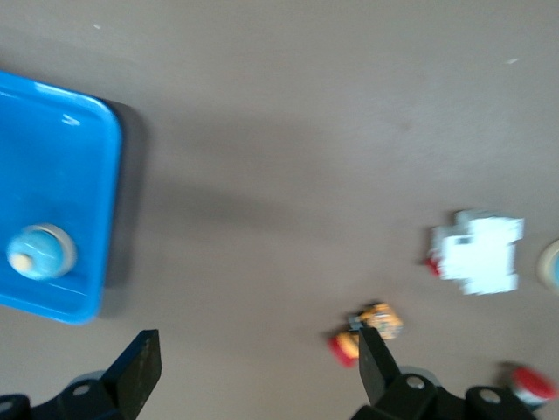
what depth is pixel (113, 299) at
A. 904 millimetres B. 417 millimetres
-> B.
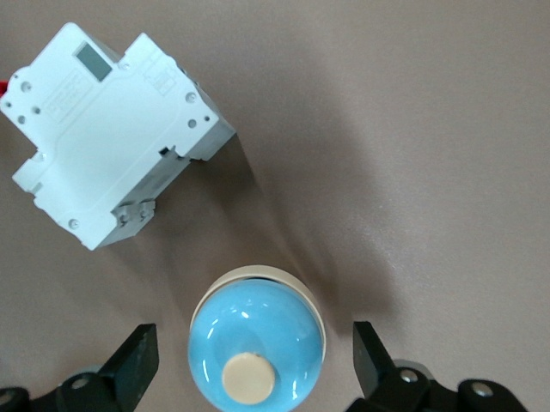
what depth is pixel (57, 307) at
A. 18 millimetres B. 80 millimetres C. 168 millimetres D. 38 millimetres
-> C.
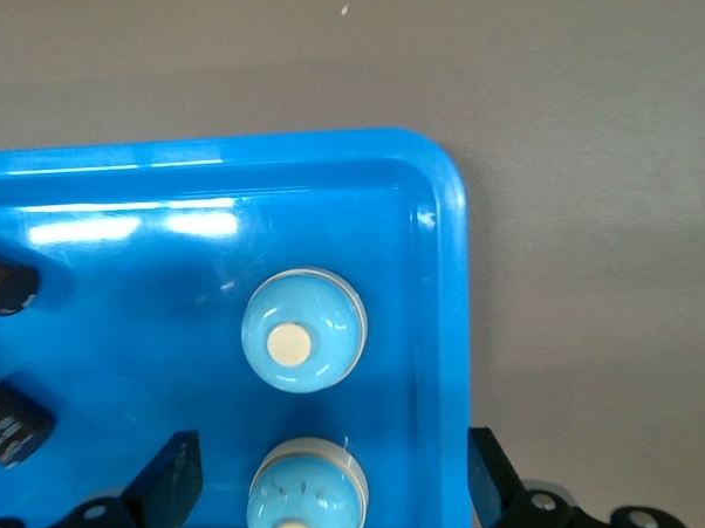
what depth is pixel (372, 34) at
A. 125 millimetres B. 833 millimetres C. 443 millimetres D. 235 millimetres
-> D.
